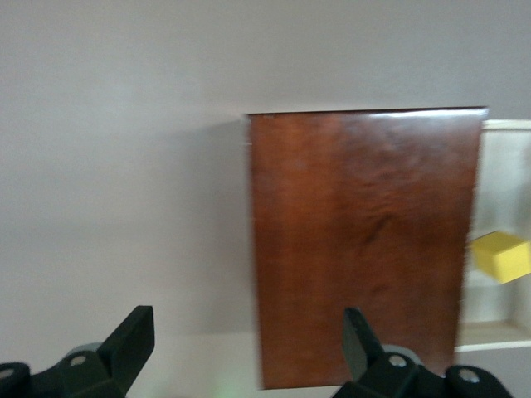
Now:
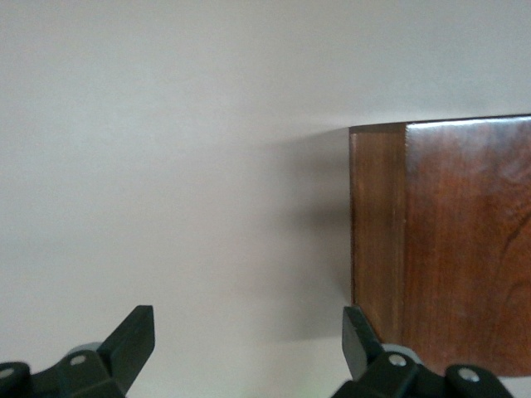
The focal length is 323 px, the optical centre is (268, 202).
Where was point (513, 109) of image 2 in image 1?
[425, 105]
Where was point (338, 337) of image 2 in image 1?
[247, 332]
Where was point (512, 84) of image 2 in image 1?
[423, 79]
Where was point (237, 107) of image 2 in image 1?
[135, 97]
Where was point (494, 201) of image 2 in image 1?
[347, 202]
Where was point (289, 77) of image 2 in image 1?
[186, 67]
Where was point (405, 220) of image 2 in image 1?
[252, 219]
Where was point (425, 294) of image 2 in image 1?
[279, 296]
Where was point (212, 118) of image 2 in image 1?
[110, 109]
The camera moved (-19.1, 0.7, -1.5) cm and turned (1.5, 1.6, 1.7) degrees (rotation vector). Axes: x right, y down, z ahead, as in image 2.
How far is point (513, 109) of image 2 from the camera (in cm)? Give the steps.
Match in image 1: (425, 105)
Lens distortion: small
With the camera's turn undone = (425, 105) rotated by (-1.5, -1.6, -1.7) degrees = (410, 111)
Disparity in x = 410 - 513 = -103 px
Pixels from centre = 410 - 268 = 142 px
Depth = (focal length * move right - pixels from centre * move ahead) / disparity = (323 * (-19.1) - 142 * (-1.5)) / (-103) = (-6169.3 - (-213)) / (-103) = -5956.3 / (-103) = 57.8 cm
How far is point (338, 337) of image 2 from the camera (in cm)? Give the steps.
Match in image 1: (247, 332)
Lens distortion: small
With the camera's turn undone = (247, 332) rotated by (-1.5, -1.6, -1.7) degrees = (242, 343)
Disparity in x = 242 - 338 = -96 px
Pixels from centre = 242 - 268 = -26 px
Depth = (focal length * move right - pixels from centre * move ahead) / disparity = (323 * (-19.1) - (-26) * (-1.5)) / (-96) = (-6169.3 - 39) / (-96) = -6208.3 / (-96) = 64.7 cm
